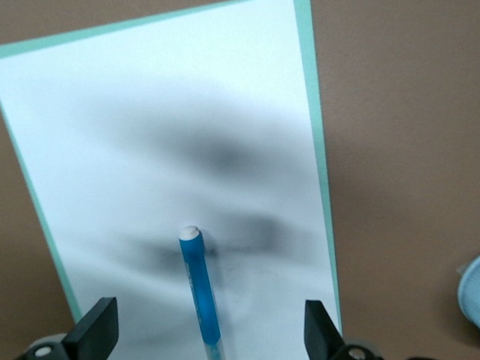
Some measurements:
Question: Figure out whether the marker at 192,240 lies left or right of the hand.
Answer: With the gripper as reference, the marker at 192,240 sits to the left.

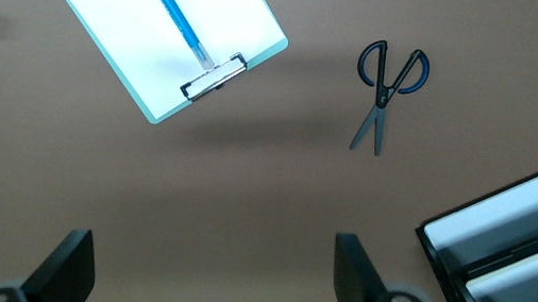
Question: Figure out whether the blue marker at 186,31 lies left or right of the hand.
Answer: With the gripper as reference, the blue marker at 186,31 sits to the left.

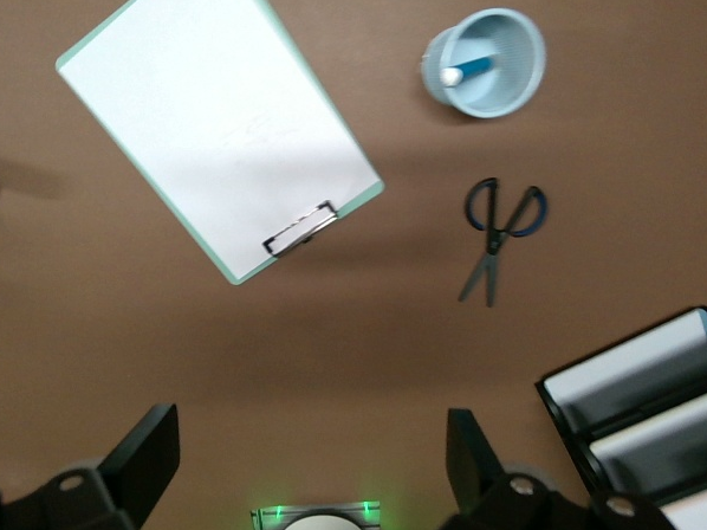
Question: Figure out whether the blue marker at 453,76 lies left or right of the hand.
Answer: With the gripper as reference, the blue marker at 453,76 sits to the right.

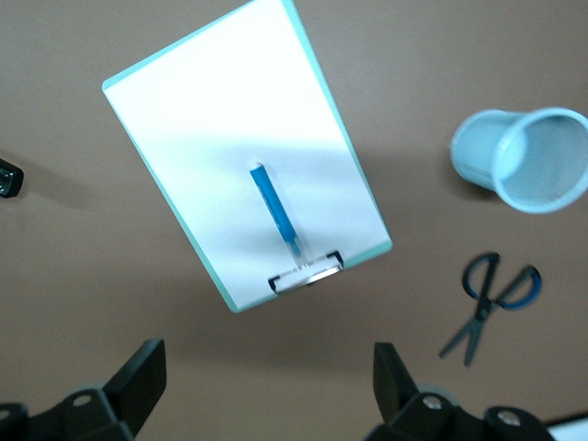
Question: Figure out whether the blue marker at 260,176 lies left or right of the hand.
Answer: With the gripper as reference, the blue marker at 260,176 sits to the left.

